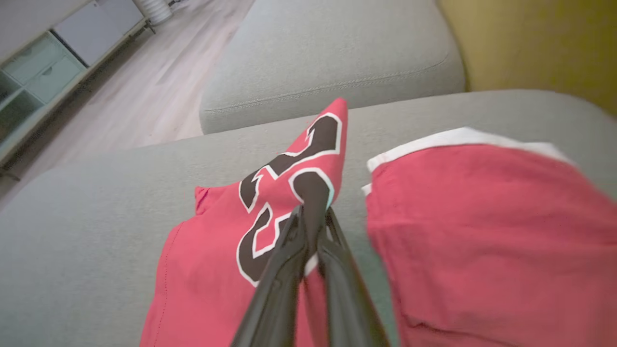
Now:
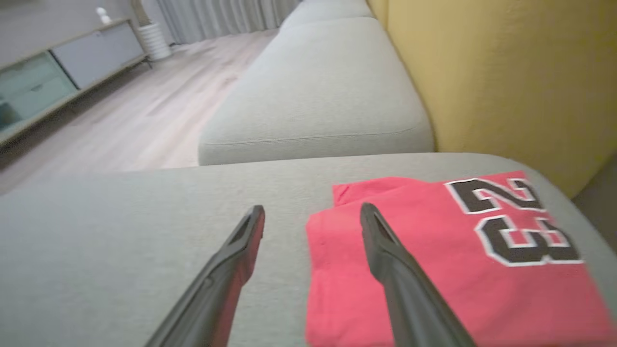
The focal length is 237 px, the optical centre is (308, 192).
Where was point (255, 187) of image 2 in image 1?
[253, 156]
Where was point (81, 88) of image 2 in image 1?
[89, 66]
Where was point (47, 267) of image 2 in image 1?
[63, 254]
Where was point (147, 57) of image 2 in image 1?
[148, 21]
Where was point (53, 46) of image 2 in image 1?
[53, 24]
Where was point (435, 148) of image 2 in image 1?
[467, 87]
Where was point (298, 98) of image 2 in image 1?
[299, 42]
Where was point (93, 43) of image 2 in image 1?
[92, 14]
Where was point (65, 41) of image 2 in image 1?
[64, 16]
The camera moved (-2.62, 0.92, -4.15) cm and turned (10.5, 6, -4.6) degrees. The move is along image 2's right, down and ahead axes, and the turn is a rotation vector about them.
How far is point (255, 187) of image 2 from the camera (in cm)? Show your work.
Same point in image 1: (253, 156)
Lens distortion: small
Without the rotation = (253, 156) rotated by (-10.5, -6, 4.6) degrees = (228, 194)
Parallax in x = 228 - 255 = -27 px
Pixels from centre = 228 - 308 = -80 px
Depth = (focal length * move right - pixels from centre * move ahead) / parallax = (237 * (-2.62) - (-80) * (-4.15)) / (-27) = (-620.94 - 332) / (-27) = -952.94 / (-27) = 35.3 cm
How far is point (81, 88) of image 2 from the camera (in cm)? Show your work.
Same point in image 1: (89, 66)
Lens distortion: too large to triangulate
Depth by eye: about 182.8 cm
